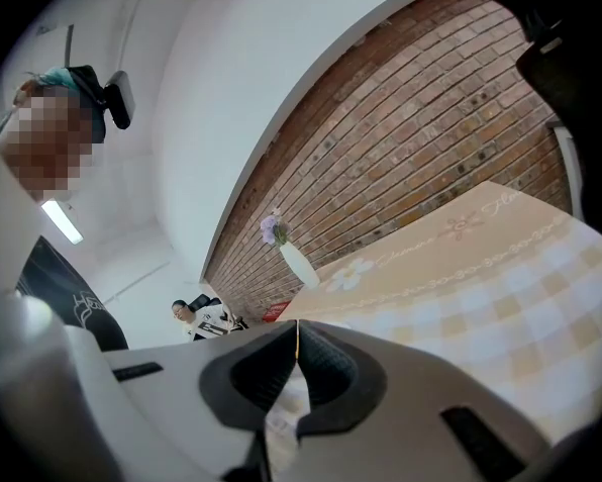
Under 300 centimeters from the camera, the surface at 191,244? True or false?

true

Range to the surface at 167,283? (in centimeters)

223.7 centimeters

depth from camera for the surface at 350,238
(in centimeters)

78.7 centimeters

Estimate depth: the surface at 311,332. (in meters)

0.088 meters

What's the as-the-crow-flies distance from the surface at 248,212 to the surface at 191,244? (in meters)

1.271 meters

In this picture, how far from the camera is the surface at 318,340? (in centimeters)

8.1 centimeters

